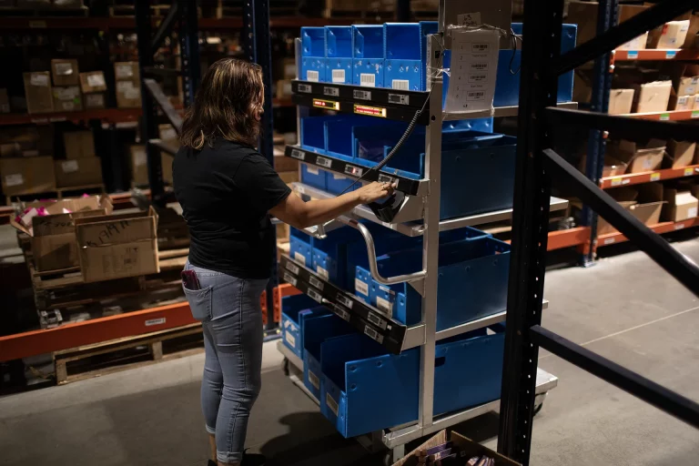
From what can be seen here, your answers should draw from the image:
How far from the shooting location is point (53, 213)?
4.48 metres

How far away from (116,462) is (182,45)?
2.96m

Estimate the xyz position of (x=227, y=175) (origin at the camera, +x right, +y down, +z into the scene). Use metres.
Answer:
(-0.45, -0.21, 2.31)

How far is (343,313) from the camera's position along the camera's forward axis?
3080 millimetres

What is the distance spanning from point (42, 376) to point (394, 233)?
88.7 inches

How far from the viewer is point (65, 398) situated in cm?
359

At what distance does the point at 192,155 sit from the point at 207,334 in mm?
773

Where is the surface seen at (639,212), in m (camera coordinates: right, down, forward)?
(2.71, -0.19, 5.87)

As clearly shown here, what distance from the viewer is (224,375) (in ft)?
8.52

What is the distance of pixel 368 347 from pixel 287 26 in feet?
17.5

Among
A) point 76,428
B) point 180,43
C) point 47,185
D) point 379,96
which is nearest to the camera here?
point 379,96

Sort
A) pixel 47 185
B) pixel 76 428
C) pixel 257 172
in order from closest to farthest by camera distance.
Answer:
pixel 257 172 → pixel 76 428 → pixel 47 185

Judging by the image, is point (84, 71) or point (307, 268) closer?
point (307, 268)

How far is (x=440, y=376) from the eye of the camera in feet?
9.79

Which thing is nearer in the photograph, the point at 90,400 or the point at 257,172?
the point at 257,172

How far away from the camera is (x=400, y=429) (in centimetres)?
294

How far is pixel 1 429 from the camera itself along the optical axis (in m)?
3.30

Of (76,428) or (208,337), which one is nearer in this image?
(208,337)

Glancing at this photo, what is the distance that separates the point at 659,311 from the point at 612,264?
1.09m

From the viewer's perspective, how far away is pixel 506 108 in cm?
277

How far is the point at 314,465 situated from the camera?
300cm

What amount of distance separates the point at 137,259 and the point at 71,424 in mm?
1117

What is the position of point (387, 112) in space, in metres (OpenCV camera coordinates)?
(0.16, -0.52, 2.70)
